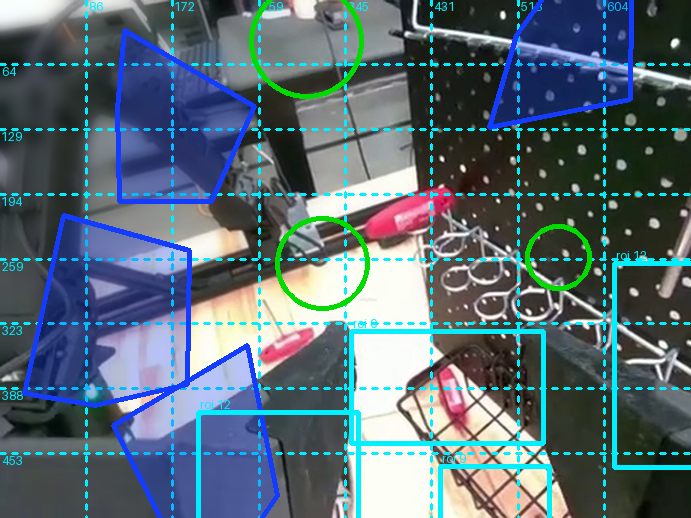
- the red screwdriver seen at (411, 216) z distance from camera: 14.4in
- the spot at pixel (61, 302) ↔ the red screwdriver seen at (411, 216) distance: 11.2in
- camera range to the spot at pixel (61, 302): 15.4in
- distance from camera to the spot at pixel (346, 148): 109.5in
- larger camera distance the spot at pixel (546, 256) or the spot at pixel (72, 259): the spot at pixel (72, 259)
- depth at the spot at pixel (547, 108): 10.3in
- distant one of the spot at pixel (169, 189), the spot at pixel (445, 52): the spot at pixel (169, 189)
